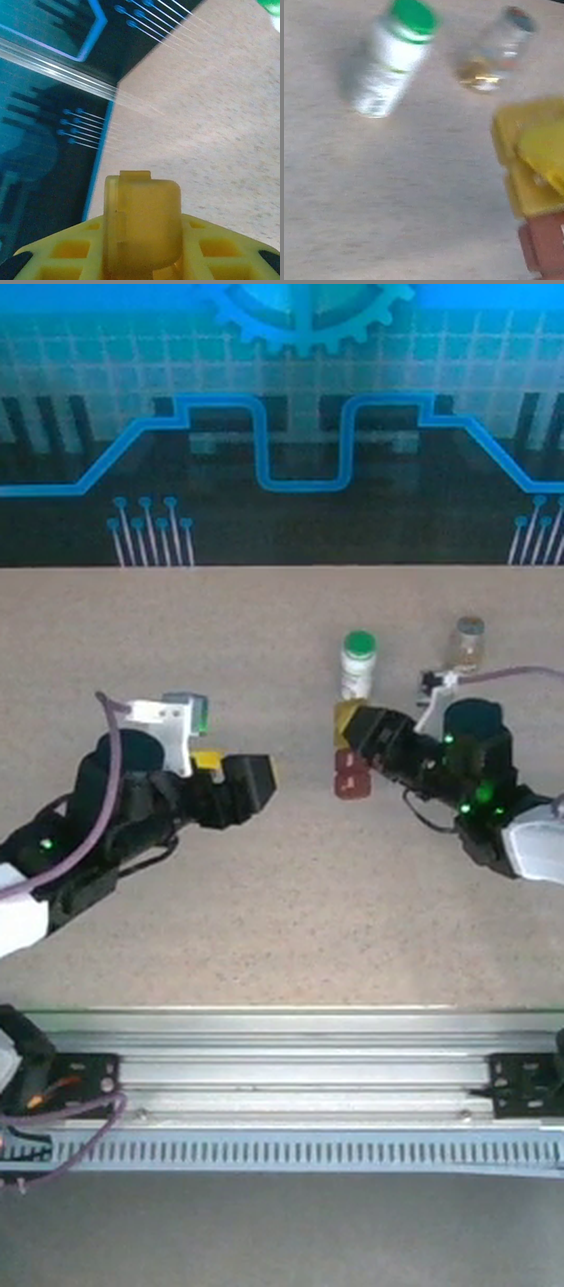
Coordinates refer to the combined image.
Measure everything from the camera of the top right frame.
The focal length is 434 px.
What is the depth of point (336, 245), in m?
0.32
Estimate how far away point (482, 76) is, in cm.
48.8
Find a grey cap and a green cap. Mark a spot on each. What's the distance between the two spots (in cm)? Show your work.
Grey cap: at (519, 19), depth ≈ 45.0 cm
Green cap: at (413, 17), depth ≈ 33.3 cm
Offset across the image ≈ 10.9 cm
Depth offset = 45.0 − 33.3 = 11.7 cm
Distance = √(offset across the image² + depth offset²) = √(10.9² + 11.7²) = 16.0 cm
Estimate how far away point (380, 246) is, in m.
0.34
